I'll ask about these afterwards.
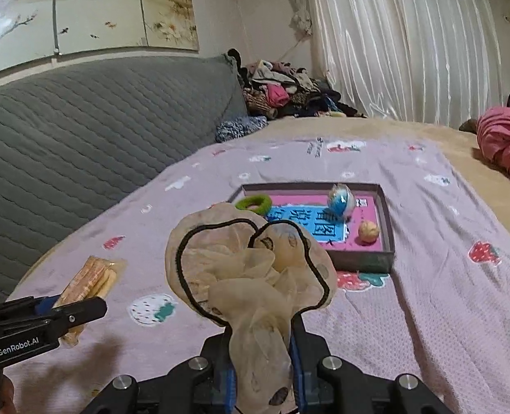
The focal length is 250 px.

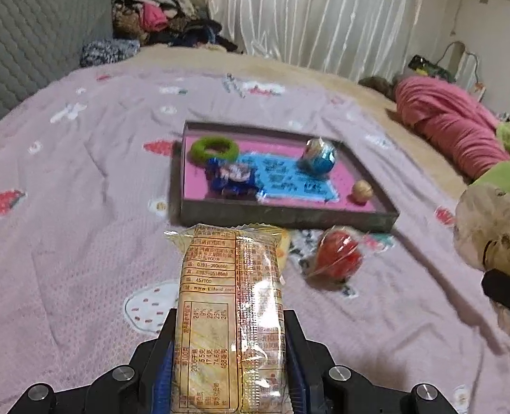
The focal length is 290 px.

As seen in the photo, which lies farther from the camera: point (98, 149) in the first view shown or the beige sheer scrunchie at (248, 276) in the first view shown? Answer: point (98, 149) in the first view shown
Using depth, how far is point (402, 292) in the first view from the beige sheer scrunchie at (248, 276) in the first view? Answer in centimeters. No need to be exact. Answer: 24
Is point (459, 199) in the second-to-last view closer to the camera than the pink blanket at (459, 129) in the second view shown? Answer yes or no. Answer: yes
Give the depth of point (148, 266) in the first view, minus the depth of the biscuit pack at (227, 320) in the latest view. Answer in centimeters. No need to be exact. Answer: 30
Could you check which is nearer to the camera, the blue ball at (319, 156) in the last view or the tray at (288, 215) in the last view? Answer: tray
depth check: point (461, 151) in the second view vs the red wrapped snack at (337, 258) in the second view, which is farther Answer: point (461, 151) in the second view
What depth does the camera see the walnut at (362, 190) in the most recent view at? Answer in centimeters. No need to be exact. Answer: 43
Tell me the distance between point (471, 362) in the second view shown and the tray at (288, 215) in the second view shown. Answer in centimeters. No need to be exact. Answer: 28
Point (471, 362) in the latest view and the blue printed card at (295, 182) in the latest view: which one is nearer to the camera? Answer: point (471, 362) in the latest view
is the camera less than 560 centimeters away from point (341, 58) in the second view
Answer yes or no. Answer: yes
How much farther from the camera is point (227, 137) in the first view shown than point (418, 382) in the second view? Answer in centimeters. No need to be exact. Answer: 117
